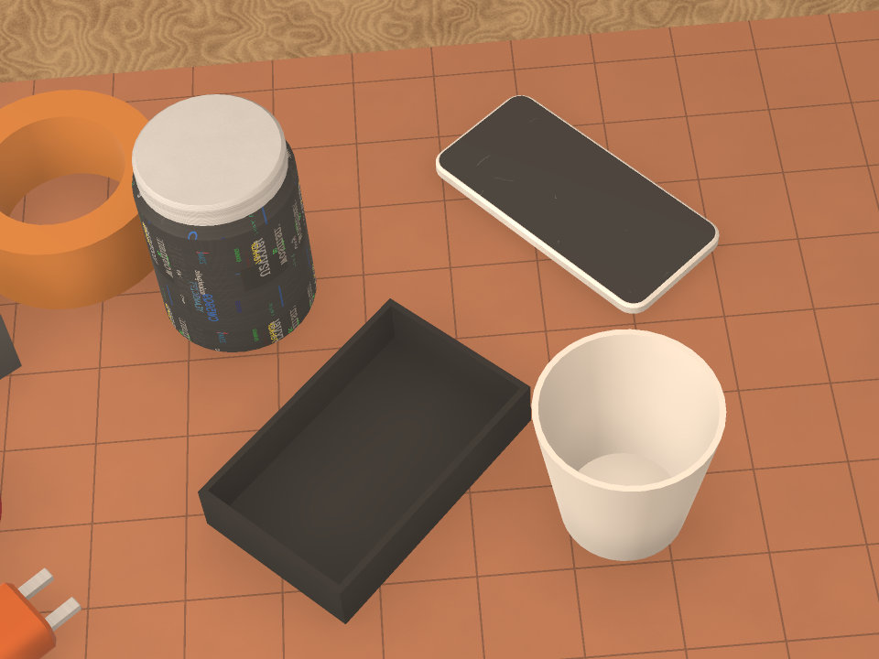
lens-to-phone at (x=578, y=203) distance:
103 cm.
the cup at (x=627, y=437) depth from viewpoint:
93 cm.
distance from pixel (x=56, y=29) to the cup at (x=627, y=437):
81 cm.
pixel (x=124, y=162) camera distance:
104 cm.
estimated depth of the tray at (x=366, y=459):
95 cm.
